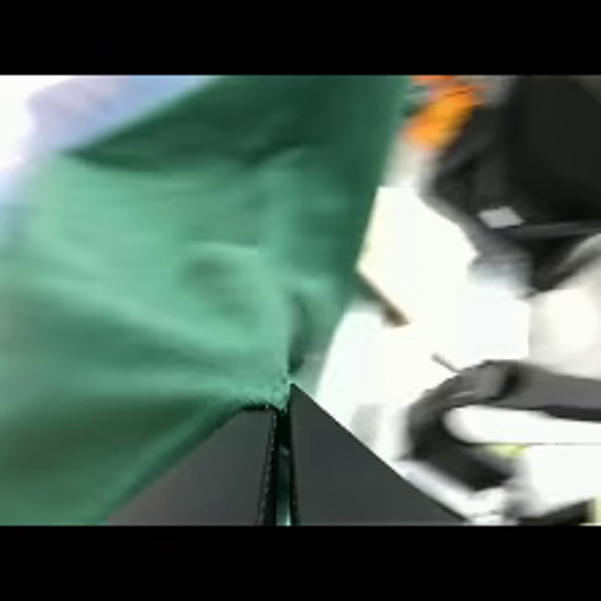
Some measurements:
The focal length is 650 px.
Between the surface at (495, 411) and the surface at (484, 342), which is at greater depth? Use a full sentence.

Looking at the surface at (495, 411) and the surface at (484, 342), the one further back is the surface at (484, 342).

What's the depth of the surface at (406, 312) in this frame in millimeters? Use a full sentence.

The distance from the camera to the surface at (406, 312) is 925 mm.

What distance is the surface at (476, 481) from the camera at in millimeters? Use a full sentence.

The camera is separated from the surface at (476, 481) by 770 mm.

